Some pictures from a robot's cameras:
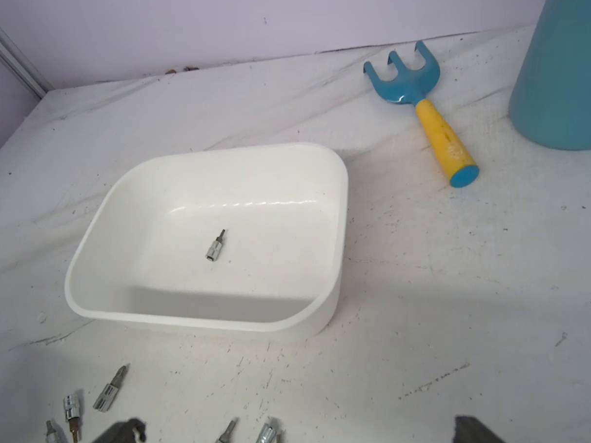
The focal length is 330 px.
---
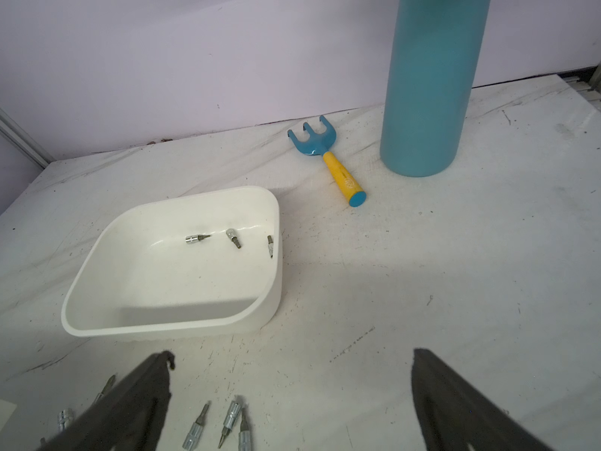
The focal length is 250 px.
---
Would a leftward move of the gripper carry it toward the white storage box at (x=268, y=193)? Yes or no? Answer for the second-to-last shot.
Yes
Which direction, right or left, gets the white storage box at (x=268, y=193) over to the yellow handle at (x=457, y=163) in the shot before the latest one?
Right
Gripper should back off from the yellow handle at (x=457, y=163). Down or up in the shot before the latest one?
Down
